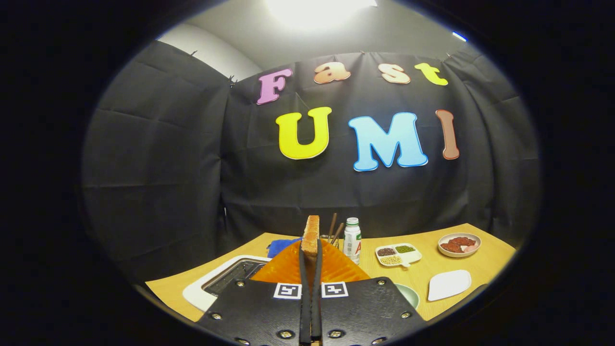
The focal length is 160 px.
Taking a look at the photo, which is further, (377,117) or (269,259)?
(377,117)

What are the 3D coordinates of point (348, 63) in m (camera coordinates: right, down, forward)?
(0.228, -0.835, 0.706)

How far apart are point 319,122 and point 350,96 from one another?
0.242 metres

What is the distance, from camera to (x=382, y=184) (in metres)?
0.652

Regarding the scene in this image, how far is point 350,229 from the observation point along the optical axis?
1.418 feet

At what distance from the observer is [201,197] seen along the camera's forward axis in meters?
0.761

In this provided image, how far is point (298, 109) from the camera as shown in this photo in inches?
31.12

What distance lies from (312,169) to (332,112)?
13.82 inches

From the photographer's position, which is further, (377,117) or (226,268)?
(377,117)

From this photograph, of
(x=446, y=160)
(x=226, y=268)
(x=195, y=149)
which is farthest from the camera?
(x=195, y=149)

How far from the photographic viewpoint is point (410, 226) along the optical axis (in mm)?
620

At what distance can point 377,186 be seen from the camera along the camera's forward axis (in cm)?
65.9

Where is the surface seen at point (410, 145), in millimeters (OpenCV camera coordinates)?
(449, -175, 604)

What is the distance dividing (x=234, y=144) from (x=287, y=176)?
44.0 centimetres

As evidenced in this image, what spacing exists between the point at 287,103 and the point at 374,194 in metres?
0.742

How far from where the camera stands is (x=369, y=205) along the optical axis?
670mm

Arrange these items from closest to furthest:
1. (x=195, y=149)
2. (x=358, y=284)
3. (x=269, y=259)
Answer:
(x=358, y=284)
(x=269, y=259)
(x=195, y=149)

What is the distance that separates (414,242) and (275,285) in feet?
2.353

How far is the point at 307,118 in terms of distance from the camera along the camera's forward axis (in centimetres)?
77.1

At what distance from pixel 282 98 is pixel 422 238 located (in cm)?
115.8

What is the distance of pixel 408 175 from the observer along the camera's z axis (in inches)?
24.23

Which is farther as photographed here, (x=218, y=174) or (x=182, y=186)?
(x=218, y=174)

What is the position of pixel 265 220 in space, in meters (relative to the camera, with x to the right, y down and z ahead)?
(-0.258, 0.262, 0.823)
